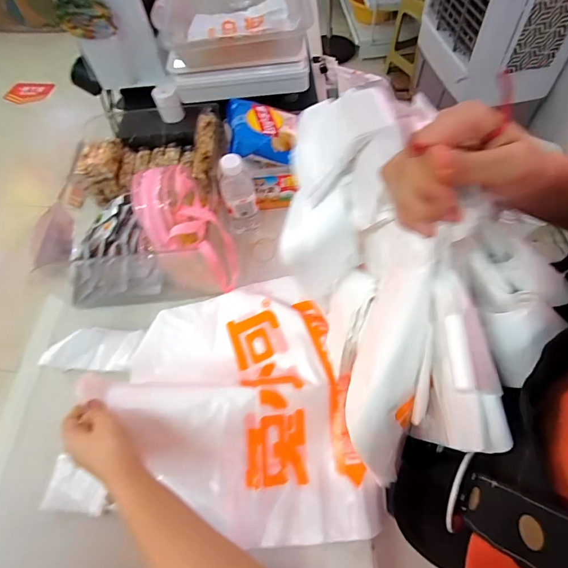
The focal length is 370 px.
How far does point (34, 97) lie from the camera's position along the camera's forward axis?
225.3 cm

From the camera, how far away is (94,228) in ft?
2.13

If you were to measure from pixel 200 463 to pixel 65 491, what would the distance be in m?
0.19

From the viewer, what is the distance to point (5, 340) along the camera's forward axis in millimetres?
1548

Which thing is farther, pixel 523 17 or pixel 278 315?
pixel 523 17

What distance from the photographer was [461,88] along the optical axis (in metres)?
1.29

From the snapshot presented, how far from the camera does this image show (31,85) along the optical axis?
224.1 centimetres

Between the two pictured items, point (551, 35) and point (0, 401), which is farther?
point (0, 401)

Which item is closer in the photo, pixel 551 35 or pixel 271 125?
pixel 271 125

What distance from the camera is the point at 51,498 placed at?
1.671 feet

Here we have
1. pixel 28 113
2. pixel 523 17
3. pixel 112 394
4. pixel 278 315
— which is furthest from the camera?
pixel 28 113

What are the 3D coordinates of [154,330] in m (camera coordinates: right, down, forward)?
(-0.198, 0.068, 0.591)

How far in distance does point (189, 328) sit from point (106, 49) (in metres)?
0.55

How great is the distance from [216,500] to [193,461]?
0.05m

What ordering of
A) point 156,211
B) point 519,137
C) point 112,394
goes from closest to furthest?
point 519,137, point 112,394, point 156,211

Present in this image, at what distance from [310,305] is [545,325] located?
400 mm

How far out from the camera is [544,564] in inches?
7.08

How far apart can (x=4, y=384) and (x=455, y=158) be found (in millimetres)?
1689

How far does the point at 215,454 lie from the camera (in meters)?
0.47

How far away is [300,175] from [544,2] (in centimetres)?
126.5

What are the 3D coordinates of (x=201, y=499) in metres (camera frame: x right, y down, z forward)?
(-0.095, 0.249, 0.460)

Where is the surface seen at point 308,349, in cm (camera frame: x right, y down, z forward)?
(3.8, 9.3, 55.3)

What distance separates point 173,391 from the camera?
1.596ft
